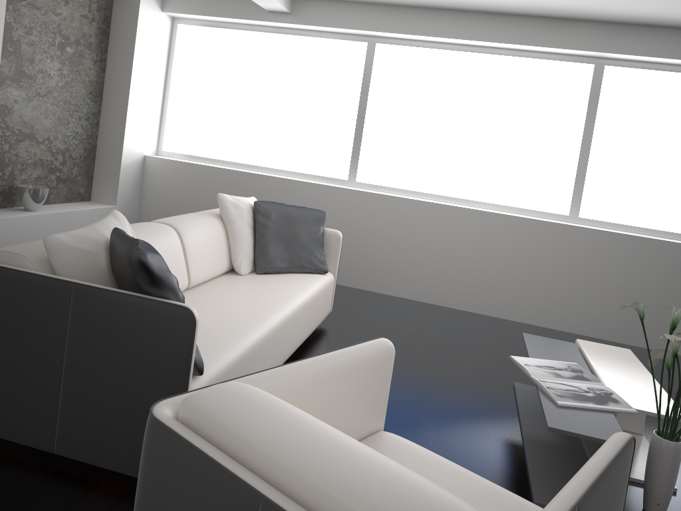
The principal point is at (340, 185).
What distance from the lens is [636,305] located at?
2.43m

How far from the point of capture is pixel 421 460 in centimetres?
168

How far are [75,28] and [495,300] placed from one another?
13.9 feet

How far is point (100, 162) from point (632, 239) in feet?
15.3

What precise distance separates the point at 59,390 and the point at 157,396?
372 millimetres

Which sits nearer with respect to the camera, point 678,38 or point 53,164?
point 678,38

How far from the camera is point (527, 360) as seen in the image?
9.46 feet

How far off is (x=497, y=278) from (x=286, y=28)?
298 cm

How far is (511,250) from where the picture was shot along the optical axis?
4.87m

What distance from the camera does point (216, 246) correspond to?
3458 millimetres

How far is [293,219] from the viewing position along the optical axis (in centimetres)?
391

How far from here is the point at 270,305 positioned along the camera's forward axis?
300 centimetres

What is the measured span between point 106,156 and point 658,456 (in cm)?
485

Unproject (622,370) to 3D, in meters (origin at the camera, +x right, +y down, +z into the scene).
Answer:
(1.44, 0.94, 2.98)

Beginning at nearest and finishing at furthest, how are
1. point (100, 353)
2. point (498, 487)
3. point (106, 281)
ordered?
point (498, 487) → point (100, 353) → point (106, 281)

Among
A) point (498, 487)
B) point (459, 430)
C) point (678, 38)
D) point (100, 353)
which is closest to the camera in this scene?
point (498, 487)

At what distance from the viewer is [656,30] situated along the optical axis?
454 cm

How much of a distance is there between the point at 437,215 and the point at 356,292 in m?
0.97

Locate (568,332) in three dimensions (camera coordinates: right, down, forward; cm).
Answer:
(186, 120, 478)

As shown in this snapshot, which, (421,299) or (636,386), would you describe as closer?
(636,386)

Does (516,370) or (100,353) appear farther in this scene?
(516,370)

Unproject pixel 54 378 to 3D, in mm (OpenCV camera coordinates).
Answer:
(-980, 663, 2005)

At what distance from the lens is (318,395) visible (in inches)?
62.2
